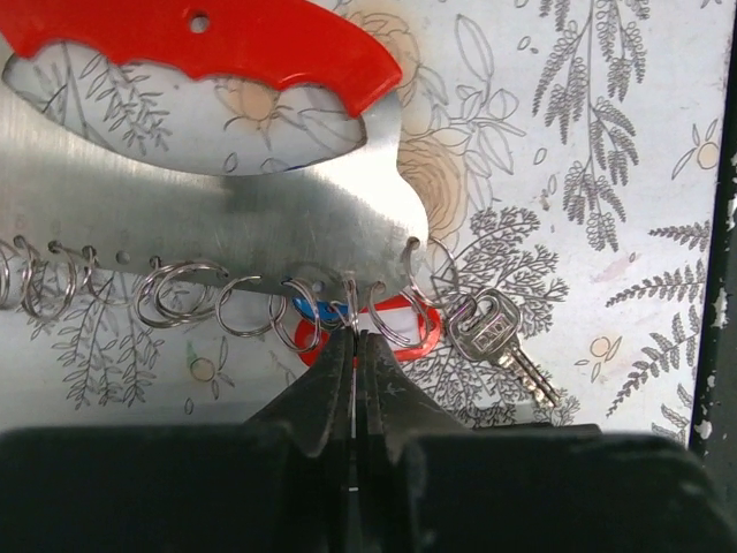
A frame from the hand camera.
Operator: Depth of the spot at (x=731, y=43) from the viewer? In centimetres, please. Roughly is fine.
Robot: It's roughly 16 centimetres from the lens.
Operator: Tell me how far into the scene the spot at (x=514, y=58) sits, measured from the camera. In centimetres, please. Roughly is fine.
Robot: Estimated at 15 centimetres.
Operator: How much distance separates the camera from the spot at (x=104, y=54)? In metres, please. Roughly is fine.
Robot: The depth is 0.14 metres.
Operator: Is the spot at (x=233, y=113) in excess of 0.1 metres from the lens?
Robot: yep
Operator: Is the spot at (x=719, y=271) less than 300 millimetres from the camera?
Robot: yep
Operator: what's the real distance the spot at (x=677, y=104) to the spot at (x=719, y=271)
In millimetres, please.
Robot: It comes to 61 millimetres.
